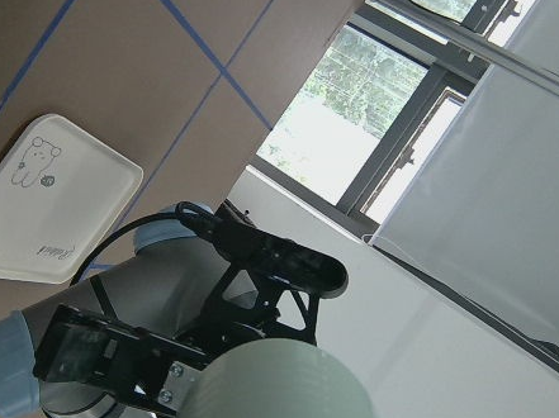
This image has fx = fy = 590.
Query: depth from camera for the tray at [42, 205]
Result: Around 0.75 m.
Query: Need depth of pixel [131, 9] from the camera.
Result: Maybe 0.67 m.
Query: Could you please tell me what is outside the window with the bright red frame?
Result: Greenery, but the window frame is dark, not red.
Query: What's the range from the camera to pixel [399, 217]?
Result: It's about 2.56 m away.
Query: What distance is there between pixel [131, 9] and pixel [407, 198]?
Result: Around 2.03 m.
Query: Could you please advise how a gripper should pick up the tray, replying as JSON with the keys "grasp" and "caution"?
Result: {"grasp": "Grip the raised rim at an accessible edge and lift gently", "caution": "Keep it level and avoid scraping the printed surface"}
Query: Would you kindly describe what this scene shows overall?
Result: The view is tilted, with part of a robot arm and a black bracket in the foreground beside a brown surface marked with blue lines. A pale tray with a cartoon drawing lies on that surface. Beyond it are a white wall and a dark-framed window with greenery outside.
